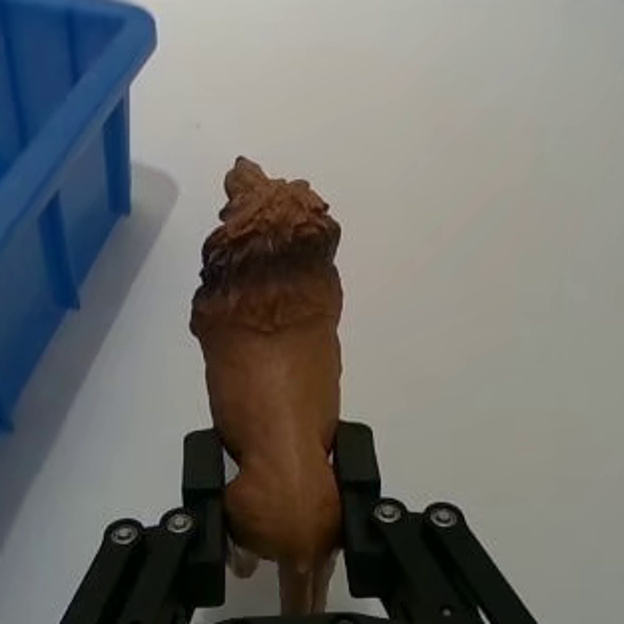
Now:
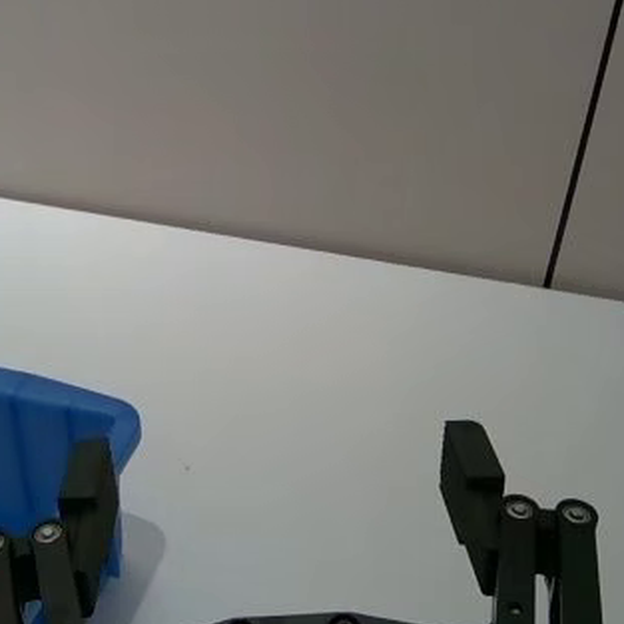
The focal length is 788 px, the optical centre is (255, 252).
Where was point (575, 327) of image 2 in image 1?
[616, 12]
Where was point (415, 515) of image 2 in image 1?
[447, 173]
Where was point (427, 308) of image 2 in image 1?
out of view
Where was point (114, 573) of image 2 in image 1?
[124, 210]
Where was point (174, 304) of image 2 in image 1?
out of view
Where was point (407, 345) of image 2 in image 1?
[434, 21]
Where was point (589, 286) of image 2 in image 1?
out of view
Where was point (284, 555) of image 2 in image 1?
hidden
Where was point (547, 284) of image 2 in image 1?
out of view
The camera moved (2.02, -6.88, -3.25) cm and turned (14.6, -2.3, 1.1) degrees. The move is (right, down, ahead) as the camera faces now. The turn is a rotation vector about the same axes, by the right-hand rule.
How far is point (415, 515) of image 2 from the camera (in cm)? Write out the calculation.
Same point in image 1: (447, 173)
Lens distortion: small
Without the rotation = (447, 173) rotated by (-14.6, 2.3, -1.1) degrees = (483, 371)
Parallax in y = 371 − 515 = -144 px
Pixels from centre = 371 − 252 = 119 px
Depth = (focal length × move down − pixels from centre × move ahead) ÷ parallax = (788 × (-6.88) − 119 × (-3.25)) ÷ (-144) = (-5421.44 − (-386.75)) ÷ (-144) = -5034.69 ÷ (-144) = 35.0 cm
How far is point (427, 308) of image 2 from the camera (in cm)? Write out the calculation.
Same point in image 1: out of view, so can't triangulate
Depth ≈ 47.5 cm
